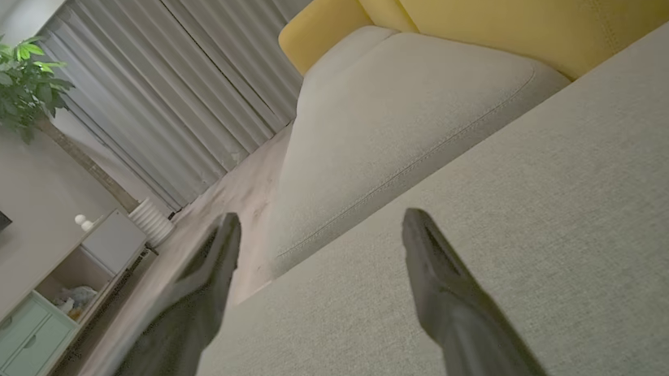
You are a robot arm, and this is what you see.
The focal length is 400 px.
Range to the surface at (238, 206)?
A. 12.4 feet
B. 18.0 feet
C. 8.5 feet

C. 8.5 feet

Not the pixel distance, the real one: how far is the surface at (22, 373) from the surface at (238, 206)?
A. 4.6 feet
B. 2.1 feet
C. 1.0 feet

A. 4.6 feet

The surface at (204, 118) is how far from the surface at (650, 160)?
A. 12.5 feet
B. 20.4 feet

A. 12.5 feet

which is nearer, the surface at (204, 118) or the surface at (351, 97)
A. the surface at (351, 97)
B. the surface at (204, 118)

A. the surface at (351, 97)

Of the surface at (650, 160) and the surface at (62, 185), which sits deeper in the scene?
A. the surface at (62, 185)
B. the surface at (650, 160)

A. the surface at (62, 185)

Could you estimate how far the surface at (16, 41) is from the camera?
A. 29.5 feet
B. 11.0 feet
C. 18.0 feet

B. 11.0 feet

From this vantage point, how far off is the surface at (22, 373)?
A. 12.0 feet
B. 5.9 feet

B. 5.9 feet

